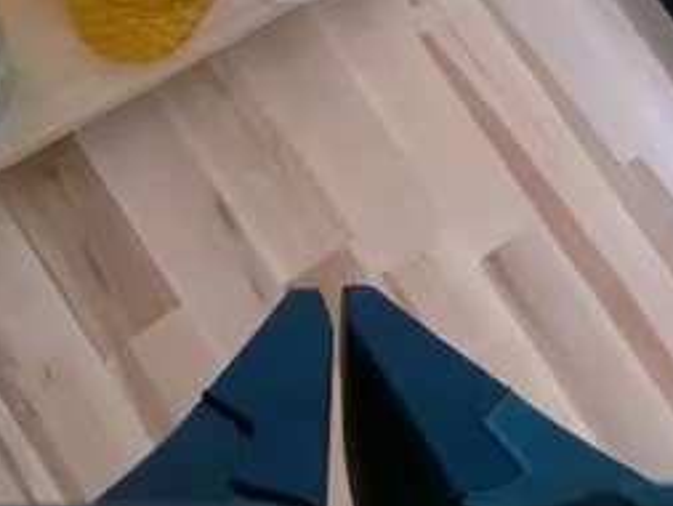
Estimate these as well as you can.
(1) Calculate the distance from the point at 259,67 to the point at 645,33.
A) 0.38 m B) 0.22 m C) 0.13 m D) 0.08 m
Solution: B) 0.22 m
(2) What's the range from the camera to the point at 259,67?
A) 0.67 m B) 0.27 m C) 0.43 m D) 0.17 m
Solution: C) 0.43 m
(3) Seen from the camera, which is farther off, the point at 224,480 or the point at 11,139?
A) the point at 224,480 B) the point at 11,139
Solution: B) the point at 11,139
